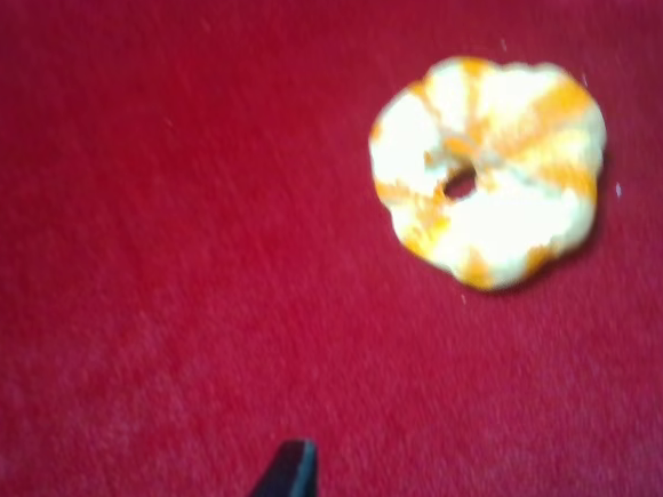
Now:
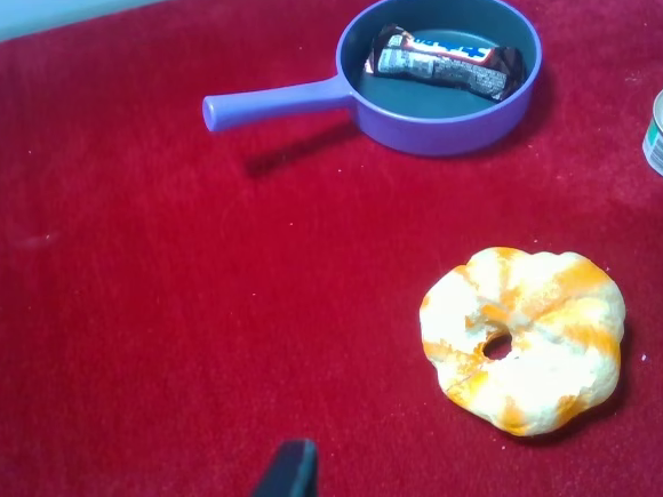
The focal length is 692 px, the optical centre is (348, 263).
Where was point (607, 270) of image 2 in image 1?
[586, 84]
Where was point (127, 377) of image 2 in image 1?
[26, 231]
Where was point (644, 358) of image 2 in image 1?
[618, 190]
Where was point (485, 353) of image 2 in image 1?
[445, 193]
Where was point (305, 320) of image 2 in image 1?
[236, 155]
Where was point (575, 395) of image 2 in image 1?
[546, 245]
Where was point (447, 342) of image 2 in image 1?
[404, 183]
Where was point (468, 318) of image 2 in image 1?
[427, 153]
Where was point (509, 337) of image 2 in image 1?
[473, 173]
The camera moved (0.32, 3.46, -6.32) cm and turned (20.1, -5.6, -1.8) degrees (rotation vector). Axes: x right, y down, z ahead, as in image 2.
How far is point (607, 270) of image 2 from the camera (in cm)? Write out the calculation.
In image 1: (586, 84)
Lens distortion: small
Corrected for the turn = (586, 84) rotated by (-20.1, 5.6, 1.8) degrees = (659, 338)
Parallax in y = 338 − 270 = 68 px
Pixels from centre = 338 − 263 = 75 px
Depth = (focal length × move down − pixels from centre × move ahead) ÷ parallax = (692 × 3.46 − 75 × (-6.32)) ÷ 68 = (2394.32 − (-474)) ÷ 68 = 2868.32 ÷ 68 = 42.2 cm
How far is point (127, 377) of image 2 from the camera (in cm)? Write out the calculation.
In image 1: (26, 231)
Lens distortion: small
Corrected for the turn = (26, 231) rotated by (-20.1, 5.6, 1.8) degrees = (91, 468)
Parallax in y = 468 − 377 = 91 px
Pixels from centre = 468 − 263 = 205 px
Depth = (focal length × move down − pixels from centre × move ahead) ÷ parallax = (692 × 3.46 − 205 × (-6.32)) ÷ 91 = (2394.32 − (-1295.6)) ÷ 91 = 3689.92 ÷ 91 = 40.5 cm
